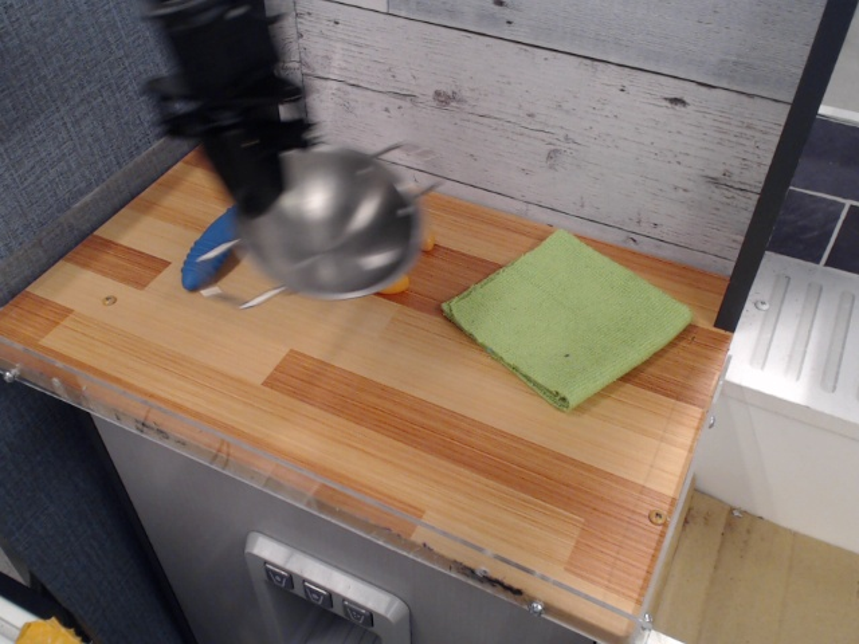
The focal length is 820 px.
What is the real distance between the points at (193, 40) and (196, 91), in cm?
2.8
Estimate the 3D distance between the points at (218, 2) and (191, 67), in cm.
3.5
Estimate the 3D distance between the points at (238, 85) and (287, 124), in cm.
2.9
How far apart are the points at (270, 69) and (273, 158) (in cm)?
4.5
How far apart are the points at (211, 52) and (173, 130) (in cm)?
7.4
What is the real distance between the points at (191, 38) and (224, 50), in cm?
1.6
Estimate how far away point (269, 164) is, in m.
0.415
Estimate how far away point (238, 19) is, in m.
0.376
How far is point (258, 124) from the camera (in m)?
0.391
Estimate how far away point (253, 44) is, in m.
0.386
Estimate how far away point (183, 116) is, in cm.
42.2
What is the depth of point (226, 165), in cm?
41.3
